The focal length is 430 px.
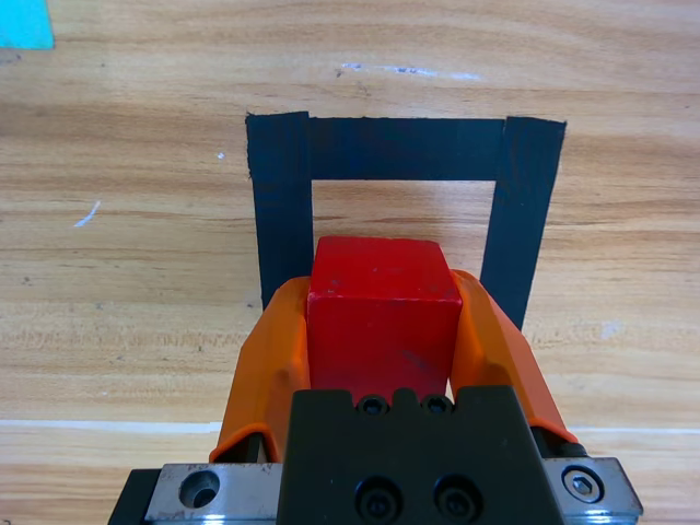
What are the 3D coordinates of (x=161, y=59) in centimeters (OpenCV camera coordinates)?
(-5.7, -6.3, 13.0)

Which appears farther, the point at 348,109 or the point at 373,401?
the point at 348,109

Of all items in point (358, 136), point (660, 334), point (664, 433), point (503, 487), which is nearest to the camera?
point (503, 487)

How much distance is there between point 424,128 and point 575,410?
140 mm

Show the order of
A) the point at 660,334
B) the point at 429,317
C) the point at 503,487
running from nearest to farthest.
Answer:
the point at 503,487, the point at 429,317, the point at 660,334

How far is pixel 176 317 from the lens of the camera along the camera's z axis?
0.167m

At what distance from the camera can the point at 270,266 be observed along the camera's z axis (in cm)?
15.8

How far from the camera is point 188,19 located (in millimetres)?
125

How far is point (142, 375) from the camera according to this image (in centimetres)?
17.9

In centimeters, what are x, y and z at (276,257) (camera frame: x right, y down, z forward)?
(-2.6, -0.3, 15.7)

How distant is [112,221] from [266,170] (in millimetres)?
59

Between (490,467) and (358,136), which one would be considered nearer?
(490,467)

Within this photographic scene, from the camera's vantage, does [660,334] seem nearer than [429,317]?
No

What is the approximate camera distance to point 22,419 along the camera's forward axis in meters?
0.189

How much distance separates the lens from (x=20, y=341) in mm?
172

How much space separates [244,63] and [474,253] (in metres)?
0.099

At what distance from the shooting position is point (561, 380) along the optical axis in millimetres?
180

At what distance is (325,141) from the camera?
14.0 centimetres

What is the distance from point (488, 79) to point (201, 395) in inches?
6.42

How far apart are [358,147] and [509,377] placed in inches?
3.33

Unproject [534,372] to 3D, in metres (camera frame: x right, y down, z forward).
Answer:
(0.043, 0.025, 0.099)

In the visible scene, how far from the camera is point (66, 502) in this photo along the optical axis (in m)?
0.211

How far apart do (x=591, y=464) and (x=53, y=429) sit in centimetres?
21.4
